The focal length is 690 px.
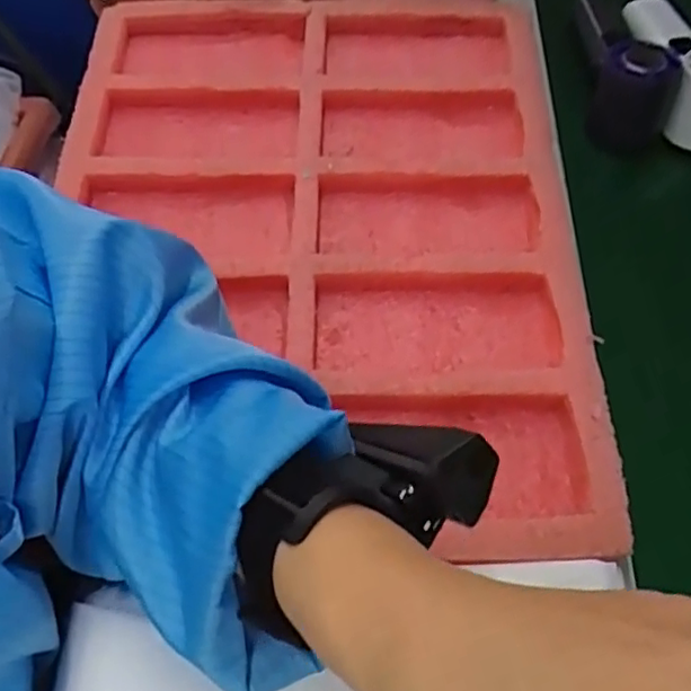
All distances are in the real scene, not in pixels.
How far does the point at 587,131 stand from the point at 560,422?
0.244 m

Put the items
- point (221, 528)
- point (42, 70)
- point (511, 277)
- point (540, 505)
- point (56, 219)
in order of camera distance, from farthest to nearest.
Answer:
point (42, 70)
point (511, 277)
point (540, 505)
point (56, 219)
point (221, 528)

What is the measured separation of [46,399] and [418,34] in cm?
40.4

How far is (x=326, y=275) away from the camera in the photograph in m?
0.414

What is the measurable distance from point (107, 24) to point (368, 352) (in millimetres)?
316

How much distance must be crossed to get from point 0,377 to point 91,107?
1.029 ft

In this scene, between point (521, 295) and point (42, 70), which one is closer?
point (521, 295)

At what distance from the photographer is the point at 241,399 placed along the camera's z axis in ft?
0.897

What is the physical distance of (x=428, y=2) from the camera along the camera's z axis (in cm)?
52.4

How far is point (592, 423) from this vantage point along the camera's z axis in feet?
1.176

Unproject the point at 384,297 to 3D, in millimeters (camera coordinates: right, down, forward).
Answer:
(24, -29, 422)

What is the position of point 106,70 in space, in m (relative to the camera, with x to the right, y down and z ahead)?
(-0.164, -0.189, 0.483)

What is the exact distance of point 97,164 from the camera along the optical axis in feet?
1.514

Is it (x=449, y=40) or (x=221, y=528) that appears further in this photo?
(x=449, y=40)

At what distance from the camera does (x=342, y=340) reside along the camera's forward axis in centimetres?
41.2

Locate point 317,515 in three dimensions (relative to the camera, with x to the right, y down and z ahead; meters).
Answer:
(-0.009, 0.055, 0.223)

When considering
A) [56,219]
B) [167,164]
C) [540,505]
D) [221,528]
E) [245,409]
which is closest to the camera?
[221,528]

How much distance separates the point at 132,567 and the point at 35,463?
55 millimetres

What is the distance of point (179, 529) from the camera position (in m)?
0.249

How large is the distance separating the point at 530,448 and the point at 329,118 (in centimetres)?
26.4

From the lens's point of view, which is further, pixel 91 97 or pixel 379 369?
pixel 91 97

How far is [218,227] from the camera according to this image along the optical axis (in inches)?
17.87

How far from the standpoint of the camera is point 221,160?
0.464 metres
